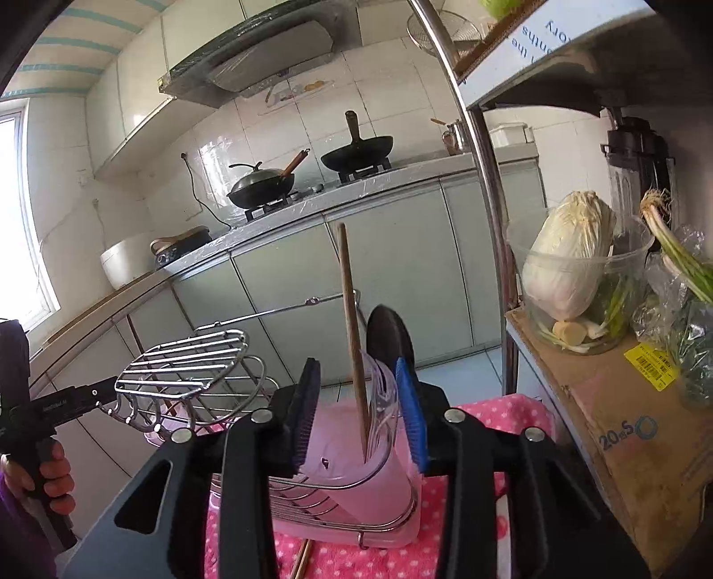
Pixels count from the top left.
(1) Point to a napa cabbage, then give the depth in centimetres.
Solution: (x=568, y=254), 26.0cm
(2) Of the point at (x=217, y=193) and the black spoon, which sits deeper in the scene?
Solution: The point at (x=217, y=193) is the more distant one.
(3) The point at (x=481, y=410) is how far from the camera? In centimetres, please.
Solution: Its depth is about 29.0cm.
